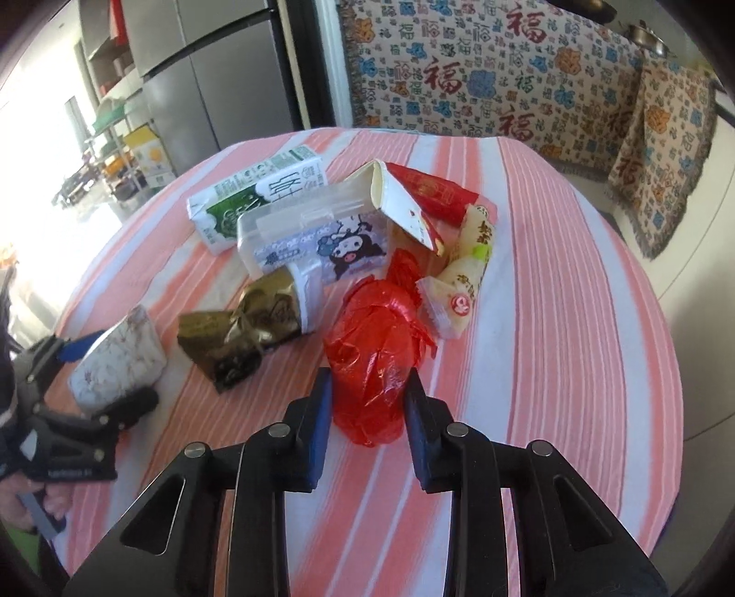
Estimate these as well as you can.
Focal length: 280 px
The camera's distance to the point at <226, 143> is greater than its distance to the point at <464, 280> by 830 mm.
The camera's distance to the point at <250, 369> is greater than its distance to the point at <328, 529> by 42 mm.
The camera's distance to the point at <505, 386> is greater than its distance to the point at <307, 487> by 70 mm.
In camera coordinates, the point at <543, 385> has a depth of 129 mm.
